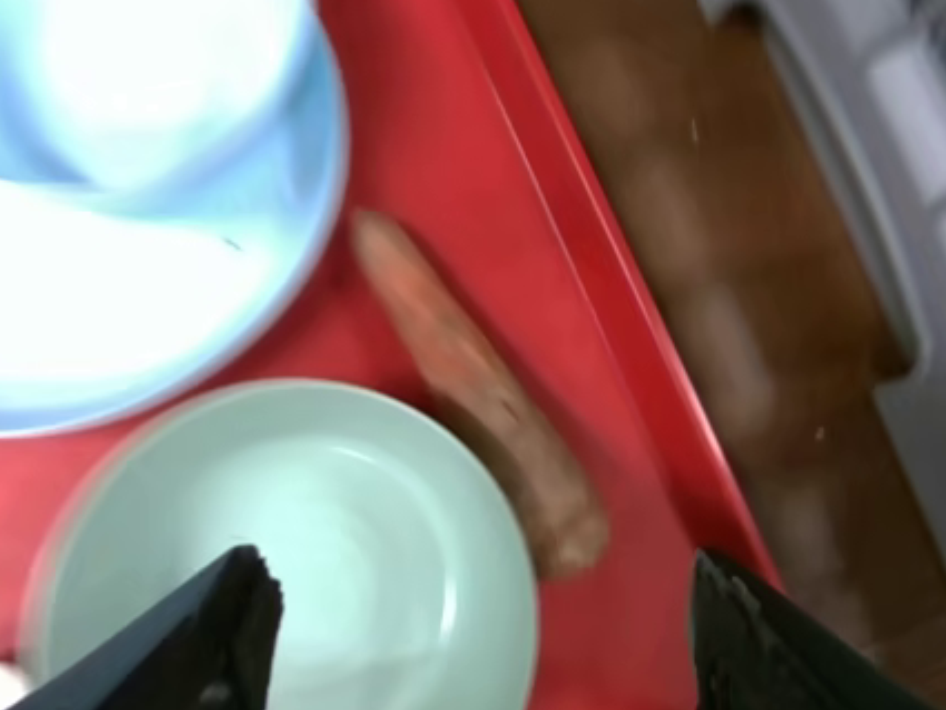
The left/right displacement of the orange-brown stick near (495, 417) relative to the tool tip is 0.4 centimetres right.
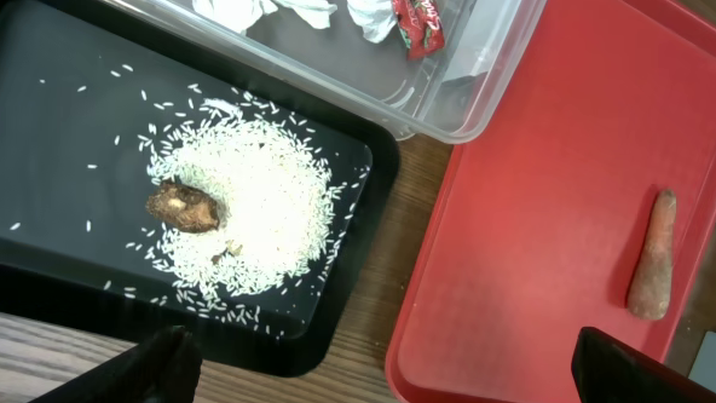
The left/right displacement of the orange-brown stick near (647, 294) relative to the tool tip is 24.9 centimetres right.
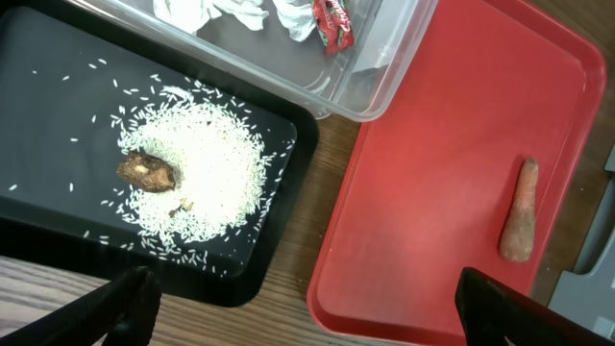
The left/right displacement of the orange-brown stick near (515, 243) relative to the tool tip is 24.9 centimetres right.
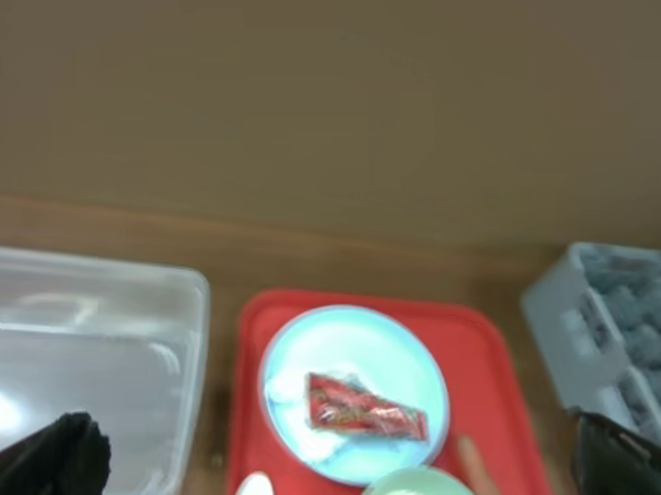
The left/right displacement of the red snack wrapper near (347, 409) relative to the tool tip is 0.7 centimetres right.
